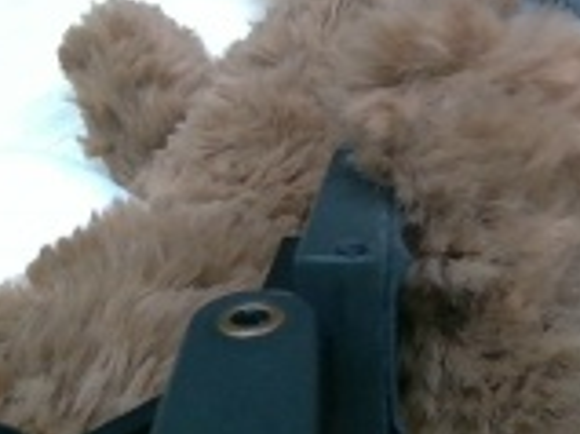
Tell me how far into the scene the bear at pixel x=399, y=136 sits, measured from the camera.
Roughly 89 millimetres.
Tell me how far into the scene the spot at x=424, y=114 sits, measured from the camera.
Roughly 88 millimetres.
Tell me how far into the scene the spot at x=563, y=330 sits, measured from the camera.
Roughly 78 millimetres.
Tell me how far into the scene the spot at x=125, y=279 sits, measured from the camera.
Roughly 104 millimetres.
